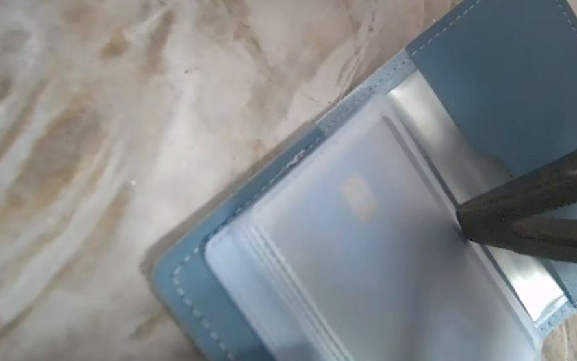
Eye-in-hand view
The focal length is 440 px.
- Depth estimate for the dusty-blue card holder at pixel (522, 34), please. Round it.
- 5 inches
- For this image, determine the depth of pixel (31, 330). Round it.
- 3 inches
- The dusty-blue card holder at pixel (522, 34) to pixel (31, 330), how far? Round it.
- 6 inches
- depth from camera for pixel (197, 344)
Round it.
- 4 inches
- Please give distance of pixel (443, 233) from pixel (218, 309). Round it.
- 3 inches
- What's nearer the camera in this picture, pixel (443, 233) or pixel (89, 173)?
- pixel (89, 173)
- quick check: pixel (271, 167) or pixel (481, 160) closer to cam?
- pixel (271, 167)
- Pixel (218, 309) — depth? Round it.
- 4 inches
